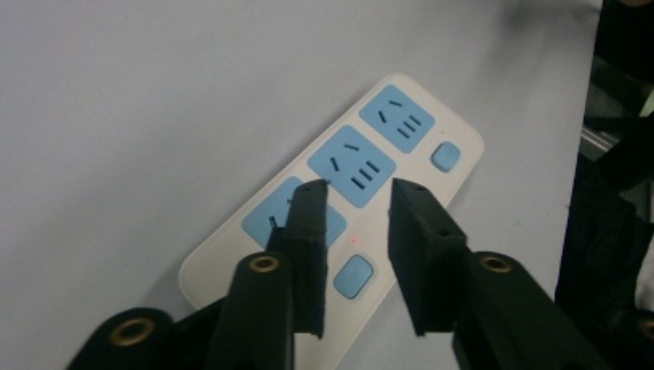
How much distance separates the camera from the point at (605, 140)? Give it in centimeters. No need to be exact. 117 cm
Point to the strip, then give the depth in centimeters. (340, 210), 16 cm
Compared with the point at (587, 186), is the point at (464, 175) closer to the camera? Yes
